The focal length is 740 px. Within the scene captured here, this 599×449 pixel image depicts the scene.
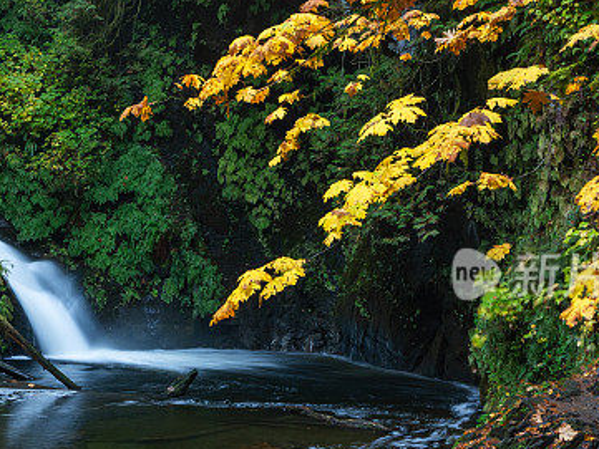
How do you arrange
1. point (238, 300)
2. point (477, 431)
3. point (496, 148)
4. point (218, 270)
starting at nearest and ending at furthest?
point (238, 300) → point (477, 431) → point (496, 148) → point (218, 270)

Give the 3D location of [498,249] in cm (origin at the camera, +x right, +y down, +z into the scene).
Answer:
(143, 20, 584)

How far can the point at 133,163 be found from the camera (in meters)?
15.3

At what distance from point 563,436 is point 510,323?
6.05ft

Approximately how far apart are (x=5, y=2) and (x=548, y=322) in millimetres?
15533

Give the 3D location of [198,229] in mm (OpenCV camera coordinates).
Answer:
(-2018, 101, 14544)

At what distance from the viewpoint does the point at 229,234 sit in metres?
14.3

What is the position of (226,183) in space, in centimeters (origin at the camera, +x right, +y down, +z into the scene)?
(-142, -78, 1415)

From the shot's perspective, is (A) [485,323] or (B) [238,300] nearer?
(B) [238,300]

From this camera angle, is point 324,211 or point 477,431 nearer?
point 477,431

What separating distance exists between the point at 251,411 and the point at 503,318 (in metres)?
3.17

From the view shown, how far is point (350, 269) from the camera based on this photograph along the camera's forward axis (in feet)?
38.4

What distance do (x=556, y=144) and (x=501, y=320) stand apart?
1849 mm

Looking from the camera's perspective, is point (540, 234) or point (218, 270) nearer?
point (540, 234)

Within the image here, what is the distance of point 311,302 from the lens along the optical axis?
44.7 feet

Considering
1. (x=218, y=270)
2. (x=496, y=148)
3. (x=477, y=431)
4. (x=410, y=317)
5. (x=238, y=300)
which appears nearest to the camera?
(x=238, y=300)

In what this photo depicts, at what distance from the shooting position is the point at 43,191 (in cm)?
1526

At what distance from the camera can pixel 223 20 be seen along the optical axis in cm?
1470

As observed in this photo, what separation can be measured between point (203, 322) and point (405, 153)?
11111mm

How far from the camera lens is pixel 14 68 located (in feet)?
53.3

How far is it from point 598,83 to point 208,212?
8.63m

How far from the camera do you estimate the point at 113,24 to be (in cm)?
1623

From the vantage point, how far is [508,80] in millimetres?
4382
